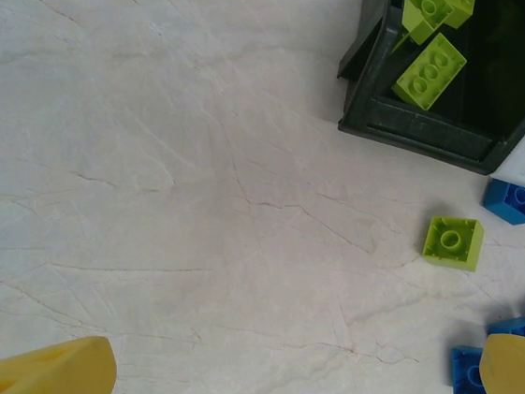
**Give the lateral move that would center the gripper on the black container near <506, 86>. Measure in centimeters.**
15.1 centimeters right or so.

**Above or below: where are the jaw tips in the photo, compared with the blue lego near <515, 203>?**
The jaw tips appear below the blue lego near <515, 203> in the photo.

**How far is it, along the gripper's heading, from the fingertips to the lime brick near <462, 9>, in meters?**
Close to 0.265 meters.

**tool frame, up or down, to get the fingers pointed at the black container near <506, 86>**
Move up.

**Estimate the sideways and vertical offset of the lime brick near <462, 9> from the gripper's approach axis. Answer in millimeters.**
The alignment correction needed for the lime brick near <462, 9> in gripper coordinates is 134 millimeters right and 93 millimeters up.

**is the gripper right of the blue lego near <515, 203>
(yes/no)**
No

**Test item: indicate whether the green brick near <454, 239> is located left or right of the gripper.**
I'd say right.

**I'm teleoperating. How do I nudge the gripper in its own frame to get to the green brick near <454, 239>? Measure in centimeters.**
You'd move 11.2 centimeters right, 5.4 centimeters down and 15.5 centimeters forward.

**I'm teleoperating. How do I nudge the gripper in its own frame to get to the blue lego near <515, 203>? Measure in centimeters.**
Measured from the fingertips in gripper coordinates, the blue lego near <515, 203> lies 16.7 centimeters right, 4.0 centimeters down and 18.4 centimeters forward.

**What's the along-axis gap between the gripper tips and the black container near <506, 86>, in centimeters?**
Around 20.5 centimeters to go.

